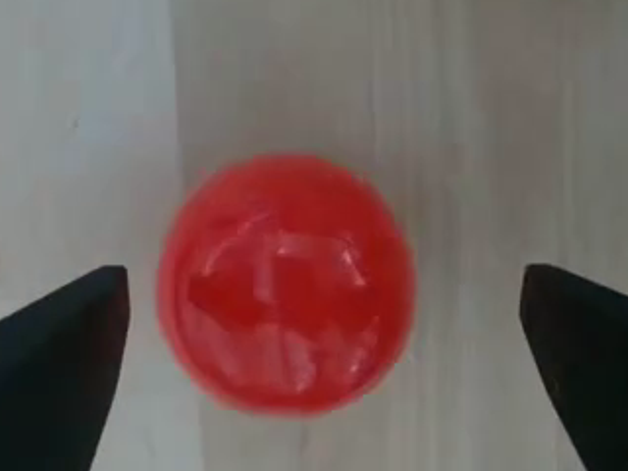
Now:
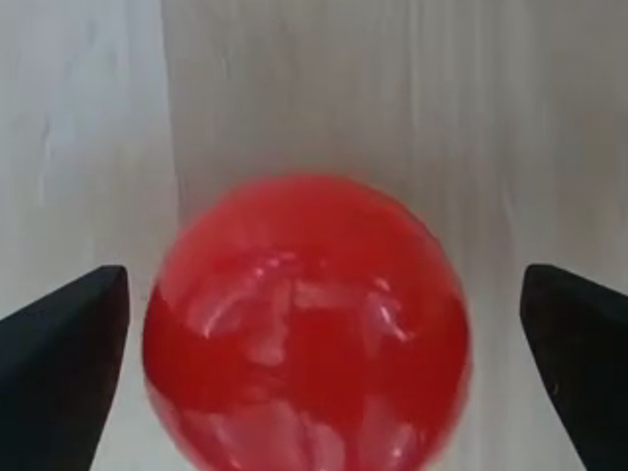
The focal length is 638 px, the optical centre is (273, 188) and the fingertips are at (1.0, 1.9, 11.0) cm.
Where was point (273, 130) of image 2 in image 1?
[262, 129]
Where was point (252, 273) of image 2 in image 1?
[241, 228]
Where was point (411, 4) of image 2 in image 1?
[374, 28]
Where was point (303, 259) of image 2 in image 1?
[282, 217]
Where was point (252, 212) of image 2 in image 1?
[242, 182]
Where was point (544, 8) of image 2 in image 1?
[480, 32]
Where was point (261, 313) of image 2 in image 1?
[247, 259]
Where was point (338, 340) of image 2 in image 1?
[308, 279]
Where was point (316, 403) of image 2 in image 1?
[290, 328]
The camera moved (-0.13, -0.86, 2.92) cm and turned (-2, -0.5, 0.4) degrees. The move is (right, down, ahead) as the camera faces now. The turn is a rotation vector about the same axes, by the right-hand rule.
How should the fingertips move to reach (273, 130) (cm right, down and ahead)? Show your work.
In image 1: (262, 129)
Lens distortion: small
Corrected for the turn = (262, 129) rotated by (2, 0.5, -0.4) degrees = (267, 107)
Disparity in y = 107 - 130 = -23 px
Pixels from centre = 107 - 188 = -81 px
Depth = (focal length · move down - pixels from centre · move ahead) / disparity = (638 · (-0.86) - (-81) · 2.92) / (-23) = (-548.68 - (-236.52)) / (-23) = -312.16 / (-23) = 13.6 cm
Right of the camera = (x - centre x) · depth / focal length = (273 - 273) · 13.6 / 638 = 0.0 cm
Down from the camera = (y - centre y) · depth / focal length = (130 - 188) · 13.6 / 638 = -1.2 cm
From the fingertips = (right, down, depth) - fingertips = (0.0, -1.2, 13.6) - (1.0, 1.9, 11.0) = (-1.0, -3.1, 2.6) cm
Between the fingers? no
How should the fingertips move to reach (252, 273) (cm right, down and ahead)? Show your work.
In image 1: (241, 228)
Lens distortion: small
Corrected for the turn = (241, 228) rotated by (2, 0.5, -0.4) degrees = (247, 206)
Disparity in y = 206 - 273 = -67 px
Pixels from centre = 206 - 188 = 18 px
Depth = (focal length · move down - pixels from centre · move ahead) / disparity = (638 · (-0.86) - 18 · 2.92) / (-67) = (-548.68 - 52.56) / (-67) = -601.24 / (-67) = 9.0 cm
Right of the camera = (x - centre x) · depth / focal length = (252 - 273) · 9.0 / 638 = -0.3 cm
Down from the camera = (y - centre y) · depth / focal length = (273 - 188) · 9.0 / 638 = 1.2 cm
From the fingertips = (right, down, depth) - fingertips = (-0.3, 1.2, 9.0) - (1.0, 1.9, 11.0) = (-1.3, -0.7, -2.0) cm
Between the fingers? maybe
